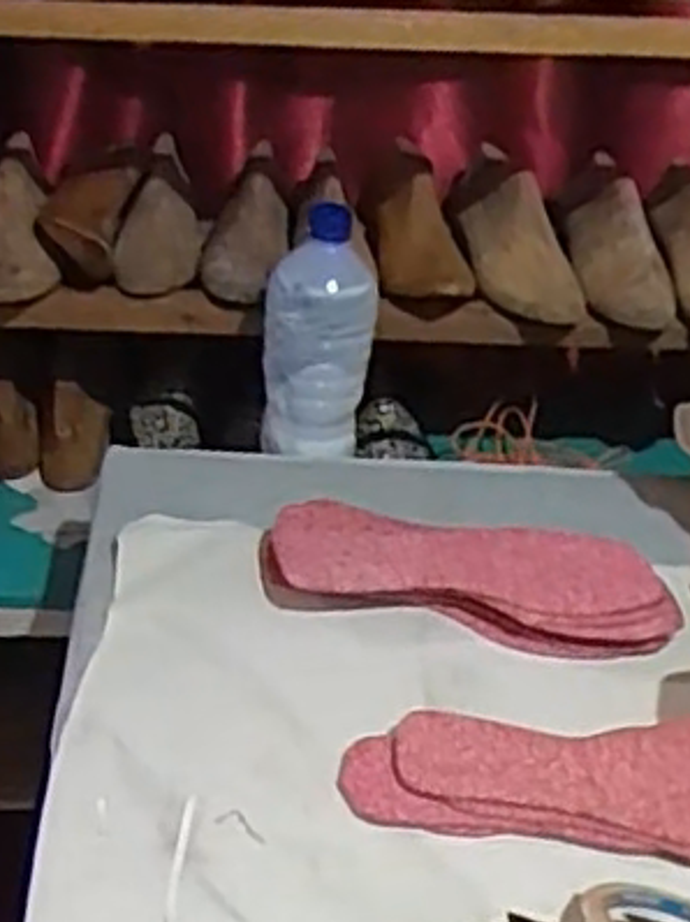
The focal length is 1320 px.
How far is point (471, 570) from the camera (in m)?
0.85
